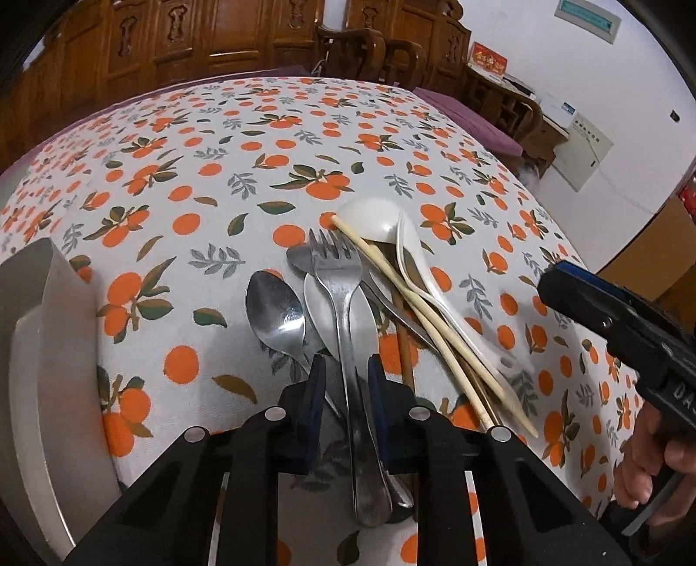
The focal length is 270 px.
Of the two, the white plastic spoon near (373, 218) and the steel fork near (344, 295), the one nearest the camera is the steel fork.
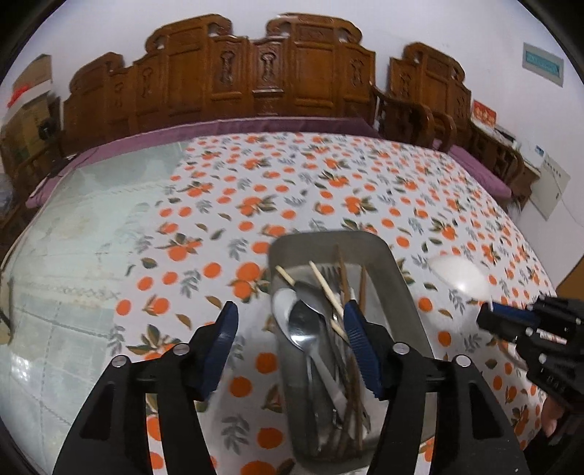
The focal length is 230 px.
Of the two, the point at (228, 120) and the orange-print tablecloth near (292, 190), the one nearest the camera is the orange-print tablecloth near (292, 190).
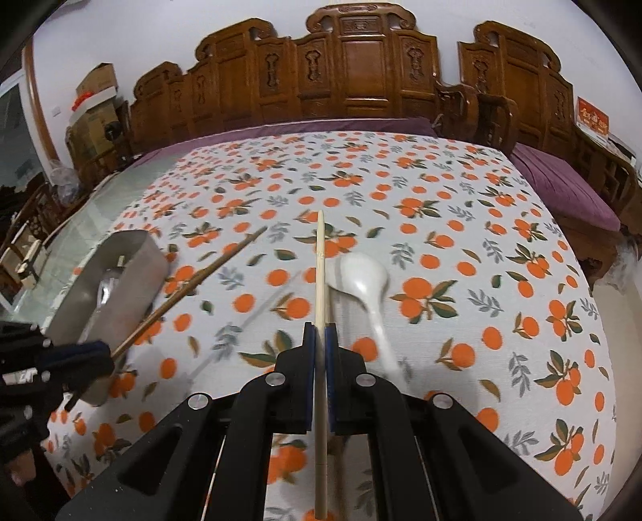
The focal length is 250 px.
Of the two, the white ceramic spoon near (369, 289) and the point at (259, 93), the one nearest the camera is the white ceramic spoon near (369, 289).
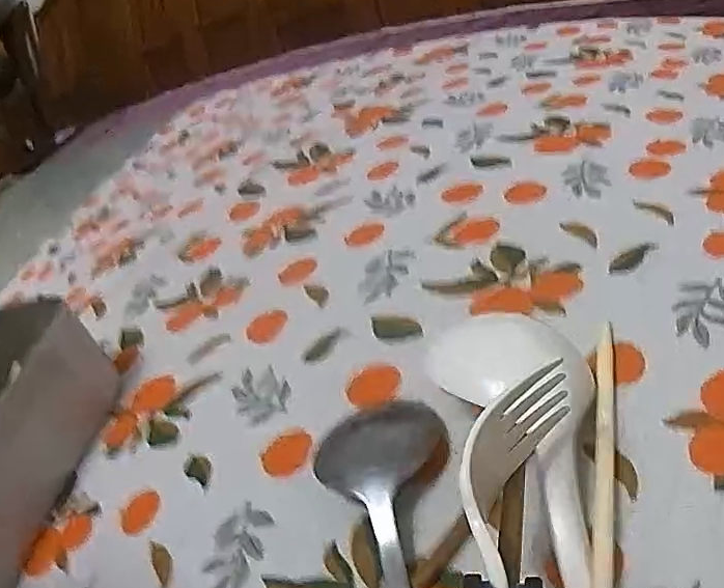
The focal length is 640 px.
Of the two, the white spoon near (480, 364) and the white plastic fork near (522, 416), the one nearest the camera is the white plastic fork.
